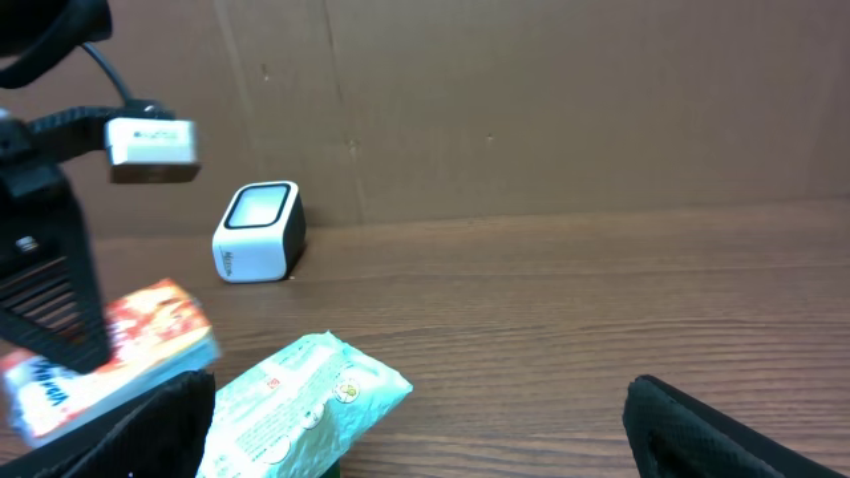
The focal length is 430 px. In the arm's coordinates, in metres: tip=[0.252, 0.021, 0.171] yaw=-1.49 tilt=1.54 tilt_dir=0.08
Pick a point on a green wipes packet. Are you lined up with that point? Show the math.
Green wipes packet: at (311, 397)
Spot straight below the gripper: below the image
Gap right in the image ≈ -0.058 m
Gap up in the image ≈ 0.073 m
Image right, in the arm's axes = (cos(yaw), sin(yaw)) = (cos(-1.49), sin(-1.49)) = (0.081, -0.997)
Image up, in the arm's axes = (-sin(yaw), cos(yaw)) = (0.997, 0.081)
Move = gap right × image right + gap up × image up = -0.058 × (0.081, -0.997) + 0.073 × (0.997, 0.081) = (0.068, 0.064) m
Goal = tip + move = (0.252, 0.021) + (0.068, 0.064) = (0.320, 0.085) m
Length of the move = √(0.068² + 0.064²) = 0.093 m
Lined up (within 0.02 m)? 0.093 ≥ 0.02, so no
